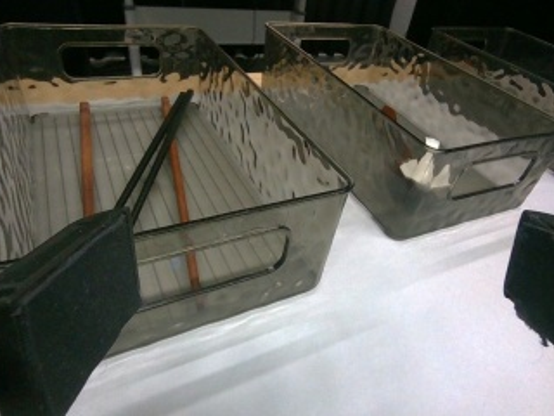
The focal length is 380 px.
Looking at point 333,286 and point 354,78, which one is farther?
point 354,78

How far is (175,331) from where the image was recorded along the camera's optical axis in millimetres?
187

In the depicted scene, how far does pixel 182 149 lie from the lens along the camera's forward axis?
321 millimetres

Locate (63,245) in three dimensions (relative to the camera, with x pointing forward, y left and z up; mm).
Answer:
(68, 39, -7)

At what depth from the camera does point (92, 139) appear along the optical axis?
317mm

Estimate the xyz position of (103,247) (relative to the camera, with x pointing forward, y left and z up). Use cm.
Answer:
(7.4, 3.4, -0.8)

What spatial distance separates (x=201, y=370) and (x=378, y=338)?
0.096 m

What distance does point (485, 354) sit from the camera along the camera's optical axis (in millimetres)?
207

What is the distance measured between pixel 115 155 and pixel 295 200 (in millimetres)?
198

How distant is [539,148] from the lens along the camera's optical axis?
0.886 ft

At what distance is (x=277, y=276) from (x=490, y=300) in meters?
0.145

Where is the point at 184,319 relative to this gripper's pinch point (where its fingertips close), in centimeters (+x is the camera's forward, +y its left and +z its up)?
(7.2, 5.8, -4.8)

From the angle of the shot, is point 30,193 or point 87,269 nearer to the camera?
point 87,269

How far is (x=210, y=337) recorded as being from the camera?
193mm

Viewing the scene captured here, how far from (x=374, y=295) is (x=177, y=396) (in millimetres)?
125

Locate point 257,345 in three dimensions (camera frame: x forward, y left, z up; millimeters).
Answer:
(193, 10, -71)

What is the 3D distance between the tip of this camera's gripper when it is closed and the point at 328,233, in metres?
0.083

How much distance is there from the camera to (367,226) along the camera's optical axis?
0.280 m

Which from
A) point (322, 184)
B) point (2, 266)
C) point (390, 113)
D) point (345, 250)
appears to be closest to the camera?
point (2, 266)

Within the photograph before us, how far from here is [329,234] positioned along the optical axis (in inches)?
7.76

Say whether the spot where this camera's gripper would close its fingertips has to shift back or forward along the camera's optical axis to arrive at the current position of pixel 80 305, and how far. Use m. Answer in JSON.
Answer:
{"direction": "back", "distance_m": 0.045}

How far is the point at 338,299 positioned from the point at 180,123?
0.738ft

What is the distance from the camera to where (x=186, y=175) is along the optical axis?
11.60 inches

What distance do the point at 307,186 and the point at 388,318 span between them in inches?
3.56

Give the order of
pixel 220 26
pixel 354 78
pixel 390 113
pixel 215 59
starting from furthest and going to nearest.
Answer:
pixel 220 26, pixel 354 78, pixel 390 113, pixel 215 59

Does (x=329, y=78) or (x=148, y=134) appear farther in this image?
(x=148, y=134)

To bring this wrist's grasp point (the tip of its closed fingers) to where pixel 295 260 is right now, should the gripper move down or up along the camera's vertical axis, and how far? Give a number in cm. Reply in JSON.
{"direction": "down", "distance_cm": 2.1}
